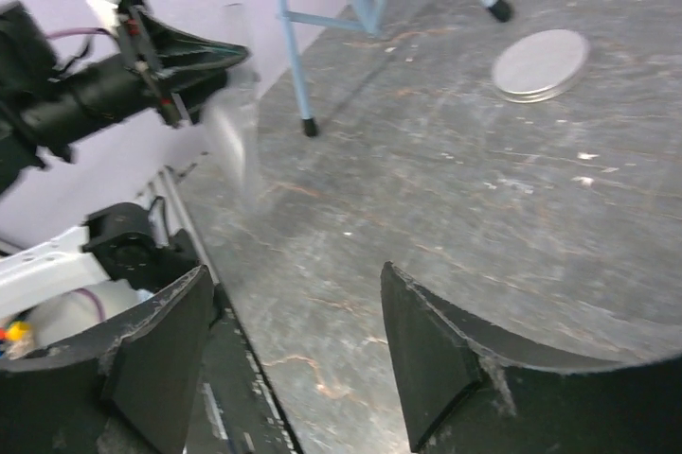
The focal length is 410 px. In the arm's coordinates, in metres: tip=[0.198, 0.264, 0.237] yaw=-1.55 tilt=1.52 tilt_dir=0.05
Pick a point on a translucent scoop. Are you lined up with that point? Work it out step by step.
Translucent scoop: at (230, 106)
Going straight down, the gripper lands at: (464, 400)
Gap right in the picture ≈ -0.110 m
Gap up in the picture ≈ 0.236 m
Picture right, in the arm's axes = (cos(yaw), sin(yaw)) = (cos(-1.55), sin(-1.55)) = (0.021, -1.000)
Picture up, in the arm's axes = (-sin(yaw), cos(yaw)) = (1.000, 0.021)
Move = gap right * picture right + gap up * picture up = -0.110 * (0.021, -1.000) + 0.236 * (1.000, 0.021) = (0.234, 0.115) m
New position = tip + move = (0.198, 0.264) + (0.234, 0.115) = (0.432, 0.379) m
Distance to move = sqrt(0.234^2 + 0.115^2) = 0.261 m
Lined up (within 0.02 m)? 0.261 >= 0.02, so no
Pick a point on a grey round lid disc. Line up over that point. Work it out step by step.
Grey round lid disc: at (537, 68)
Going straight down, the gripper lands at: (464, 400)
Gap right in the picture ≈ 0.142 m
Gap up in the picture ≈ 0.287 m
Picture right, in the arm's axes = (cos(yaw), sin(yaw)) = (cos(-1.55), sin(-1.55)) = (0.021, -1.000)
Picture up, in the arm's axes = (-sin(yaw), cos(yaw)) = (1.000, 0.021)
Move = gap right * picture right + gap up * picture up = 0.142 * (0.021, -1.000) + 0.287 * (1.000, 0.021) = (0.290, -0.136) m
New position = tip + move = (0.198, 0.264) + (0.290, -0.136) = (0.488, 0.128) m
Distance to move = sqrt(0.290^2 + (-0.136)^2) = 0.320 m
Already lined up (within 0.02 m)? 0.320 >= 0.02, so no
